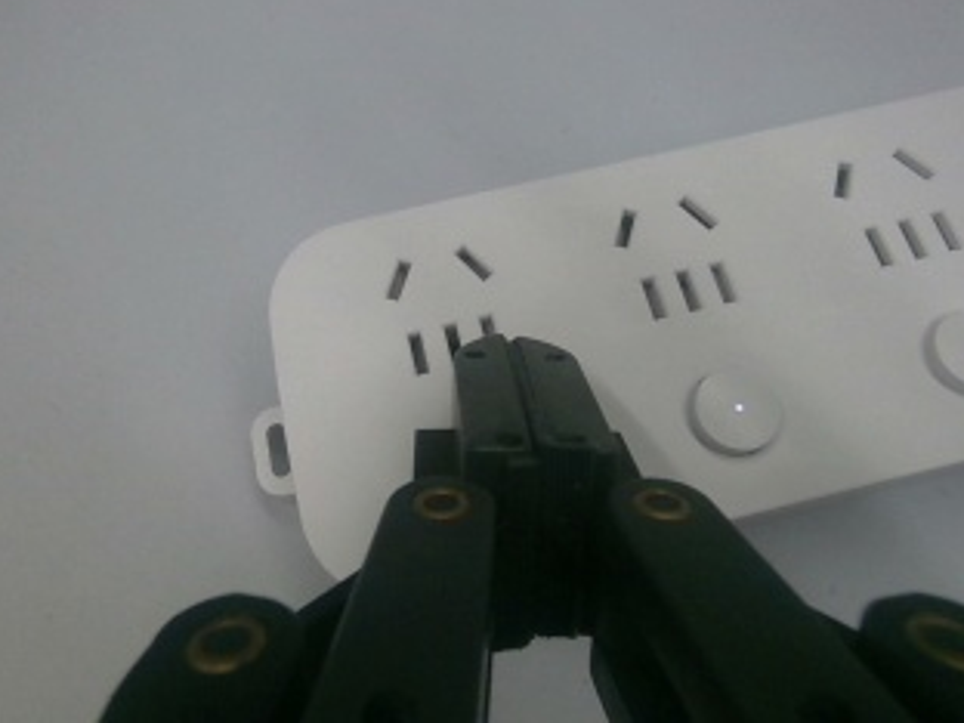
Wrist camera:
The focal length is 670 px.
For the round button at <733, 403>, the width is 0.5 inches.
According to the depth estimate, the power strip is 4.5 inches from the camera.
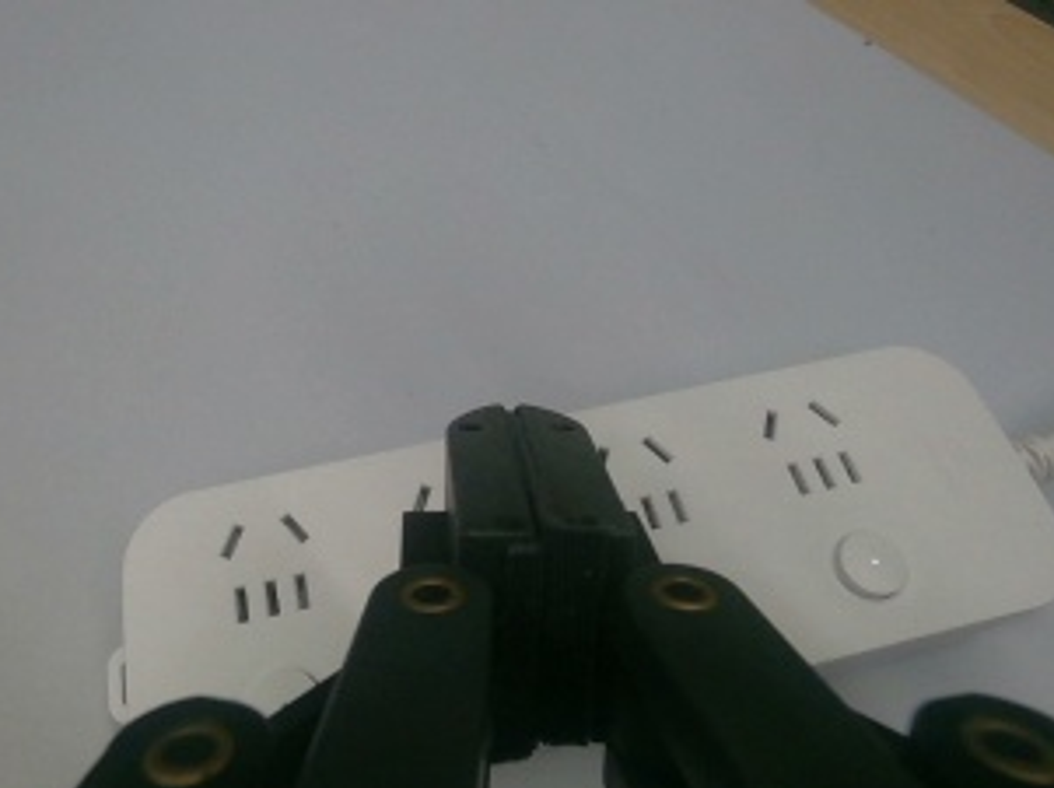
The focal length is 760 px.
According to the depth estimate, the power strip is 6.7 inches from the camera.
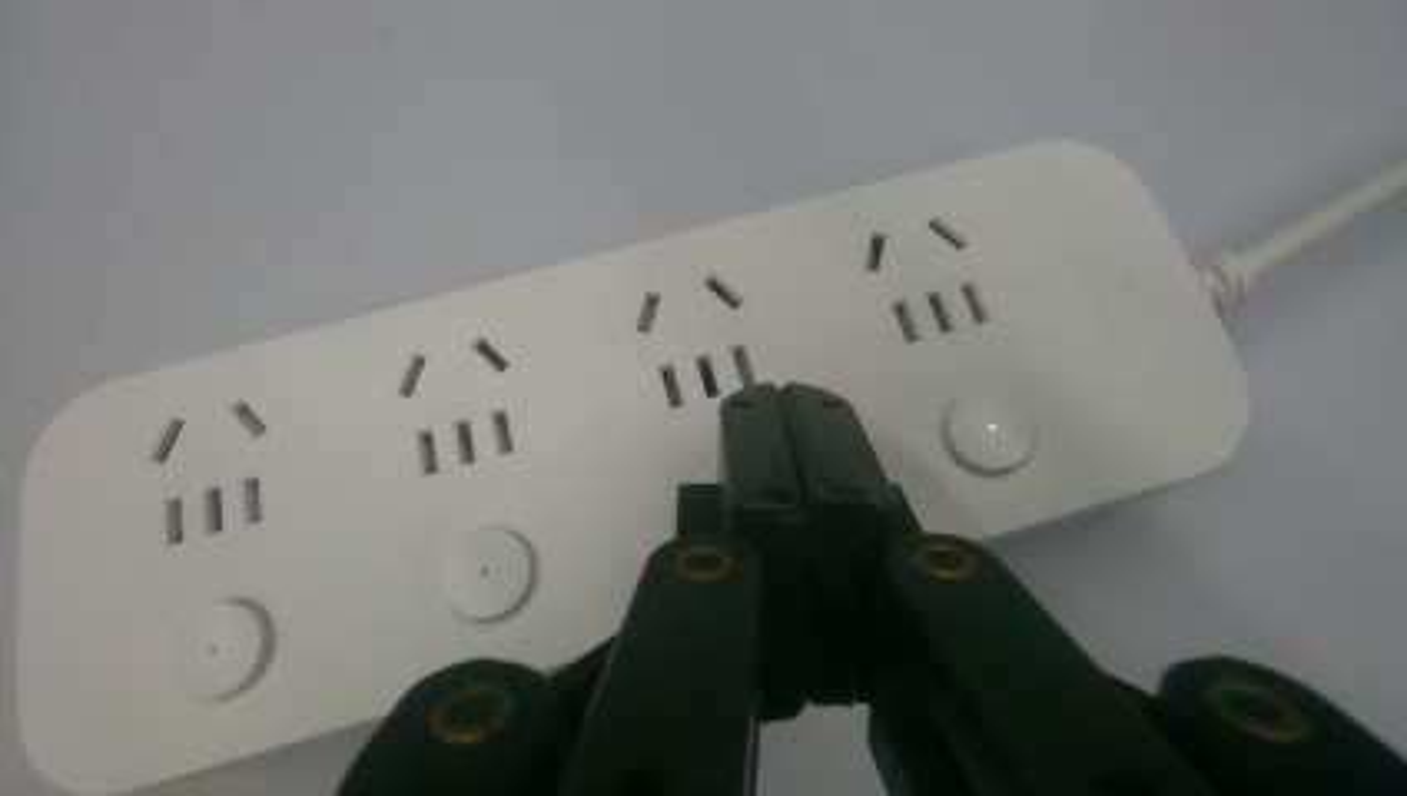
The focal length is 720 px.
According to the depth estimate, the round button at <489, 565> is 4.4 inches from the camera.
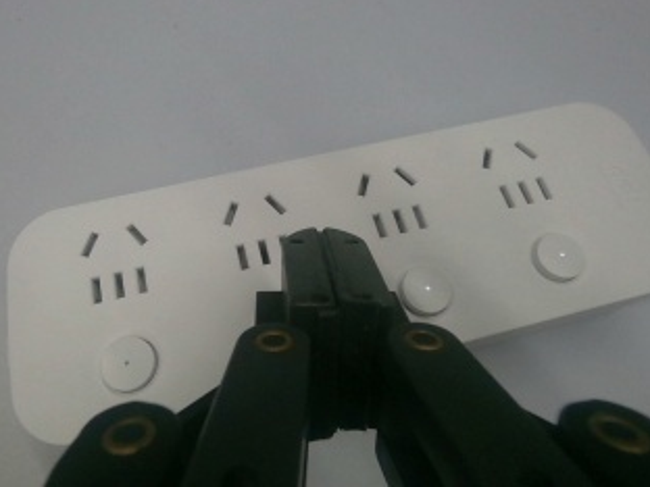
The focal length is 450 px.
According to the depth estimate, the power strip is 5.3 inches from the camera.
